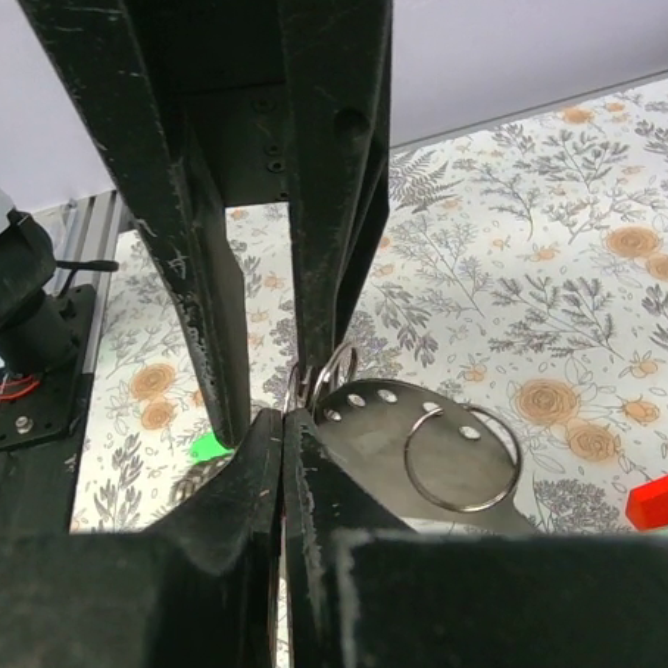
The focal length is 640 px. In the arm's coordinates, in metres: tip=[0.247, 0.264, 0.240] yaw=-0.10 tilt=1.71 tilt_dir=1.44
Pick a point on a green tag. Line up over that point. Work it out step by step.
Green tag: pixel (200, 456)
Going straight down, the gripper lands: below the image
Error right in the image ≈ -0.121 m
Error up in the image ≈ 0.186 m
Image right, in the arm's axes = (cos(yaw), sin(yaw)) = (cos(-0.10), sin(-0.10)) = (0.995, -0.100)
Image up, in the arm's axes = (-sin(yaw), cos(yaw)) = (0.100, 0.995)
Move = error right × image right + error up × image up = -0.121 × (0.995, -0.100) + 0.186 × (0.100, 0.995) = (-0.102, 0.197) m
New position = tip + move = (0.247, 0.264) + (-0.102, 0.197) = (0.145, 0.461) m
Length of the move = √((-0.102)² + 0.197²) = 0.222 m
Lined up to begin with (within 0.02 m)? 0.222 ≥ 0.02, so no
